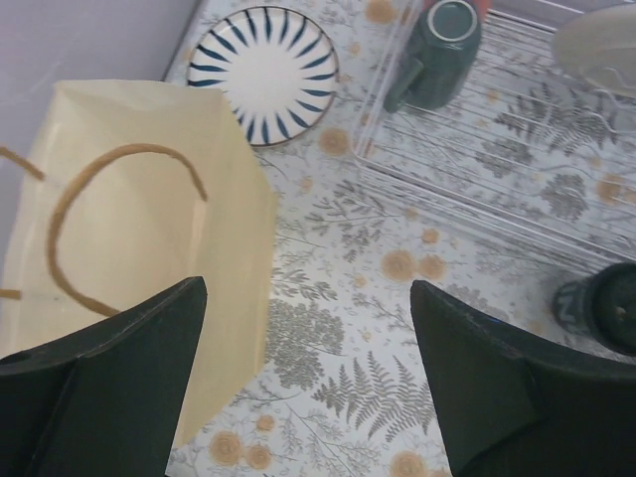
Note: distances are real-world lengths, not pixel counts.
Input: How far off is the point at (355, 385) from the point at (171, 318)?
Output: 396 millimeters.
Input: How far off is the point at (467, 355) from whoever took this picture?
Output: 96 millimeters.
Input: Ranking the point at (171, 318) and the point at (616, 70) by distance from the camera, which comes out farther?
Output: The point at (616, 70).
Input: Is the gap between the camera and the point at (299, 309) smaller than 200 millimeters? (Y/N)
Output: N.
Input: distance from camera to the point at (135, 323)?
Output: 96 millimeters.
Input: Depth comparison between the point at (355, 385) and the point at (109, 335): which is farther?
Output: The point at (355, 385).
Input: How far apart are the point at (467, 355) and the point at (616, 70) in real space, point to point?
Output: 477 millimeters.
